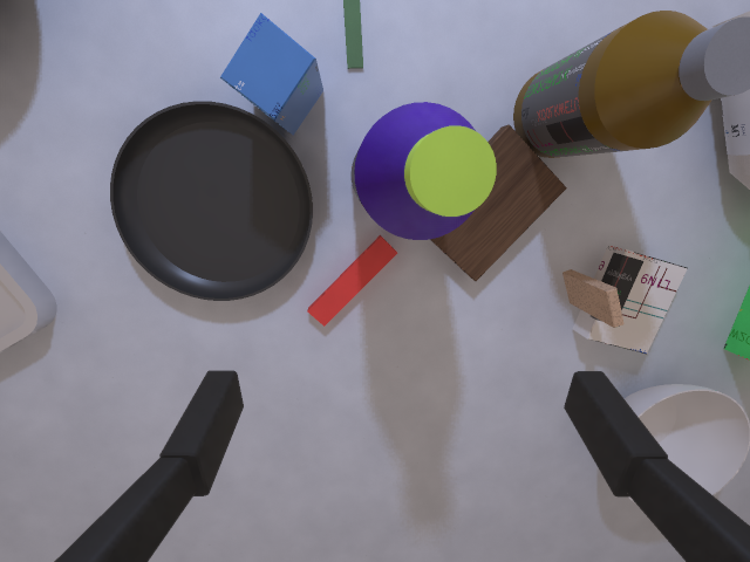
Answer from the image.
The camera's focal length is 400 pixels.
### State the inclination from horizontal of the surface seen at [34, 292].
89°

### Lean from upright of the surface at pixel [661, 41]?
35°

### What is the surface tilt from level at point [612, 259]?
90°

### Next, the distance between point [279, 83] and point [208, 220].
13.6 cm

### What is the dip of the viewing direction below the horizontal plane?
75°

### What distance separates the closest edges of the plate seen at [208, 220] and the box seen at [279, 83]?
0.4 cm

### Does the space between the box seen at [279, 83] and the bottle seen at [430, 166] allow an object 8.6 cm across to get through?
No

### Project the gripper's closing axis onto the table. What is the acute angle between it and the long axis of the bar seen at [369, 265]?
45°

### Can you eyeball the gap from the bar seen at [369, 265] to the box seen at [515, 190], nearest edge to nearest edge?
2.6 cm

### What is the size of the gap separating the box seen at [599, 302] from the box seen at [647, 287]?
0.6 cm

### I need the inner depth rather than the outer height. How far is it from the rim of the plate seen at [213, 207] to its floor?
1.5 cm

